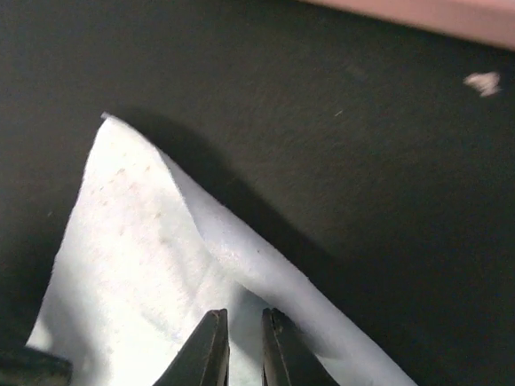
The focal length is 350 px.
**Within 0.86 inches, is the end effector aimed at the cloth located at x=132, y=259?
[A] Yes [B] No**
[B] No

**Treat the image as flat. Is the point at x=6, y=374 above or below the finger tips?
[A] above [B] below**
[B] below

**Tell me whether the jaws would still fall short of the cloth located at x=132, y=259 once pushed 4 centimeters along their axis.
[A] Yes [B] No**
[B] No

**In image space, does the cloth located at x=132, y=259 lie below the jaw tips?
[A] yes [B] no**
[B] no

